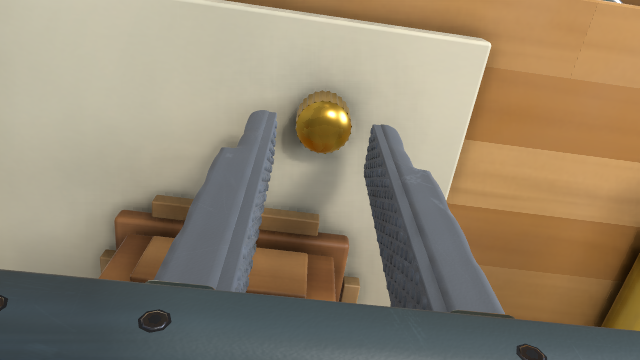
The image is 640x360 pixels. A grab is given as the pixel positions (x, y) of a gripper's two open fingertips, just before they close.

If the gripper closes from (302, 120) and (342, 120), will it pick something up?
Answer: No

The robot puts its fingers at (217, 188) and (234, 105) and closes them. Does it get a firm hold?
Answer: No

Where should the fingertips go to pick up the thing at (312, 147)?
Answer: [[275, 119], [369, 117]]

